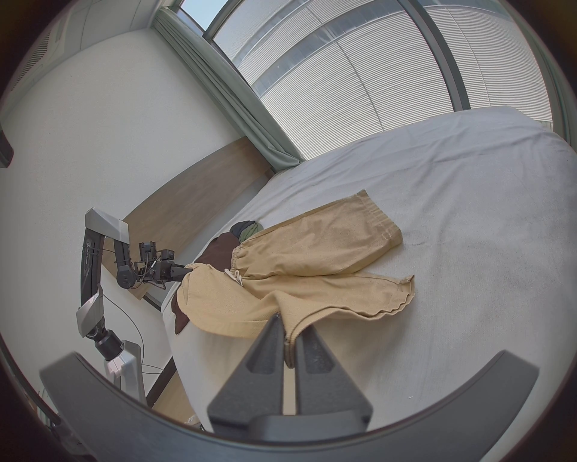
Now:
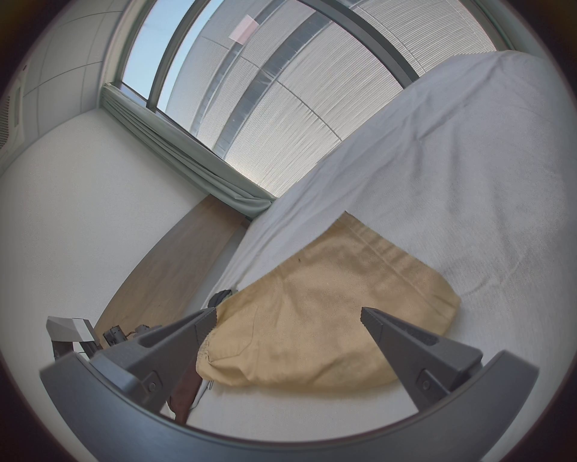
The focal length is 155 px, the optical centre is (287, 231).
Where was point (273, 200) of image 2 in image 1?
[302, 161]
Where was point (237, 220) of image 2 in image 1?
[263, 168]
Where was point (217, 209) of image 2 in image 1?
[247, 152]
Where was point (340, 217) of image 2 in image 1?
[359, 192]
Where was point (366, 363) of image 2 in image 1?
[355, 258]
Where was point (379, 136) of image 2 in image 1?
[411, 144]
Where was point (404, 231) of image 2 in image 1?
[394, 211]
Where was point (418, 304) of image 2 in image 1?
[386, 239]
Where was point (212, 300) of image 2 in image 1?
[235, 226]
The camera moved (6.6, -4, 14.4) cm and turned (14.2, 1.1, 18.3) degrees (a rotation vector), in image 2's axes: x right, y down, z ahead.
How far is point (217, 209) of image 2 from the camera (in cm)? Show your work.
In image 1: (247, 152)
Lens distortion: too large to triangulate
Depth ≈ 126.4 cm
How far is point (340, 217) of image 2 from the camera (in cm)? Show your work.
In image 1: (359, 192)
Lens distortion: small
With the camera's turn undone = (359, 192) rotated by (-14.2, -1.1, -18.3) degrees = (343, 212)
Shift in y = 212 − 217 = -5 px, too small to triangulate
Depth ≈ 28.4 cm
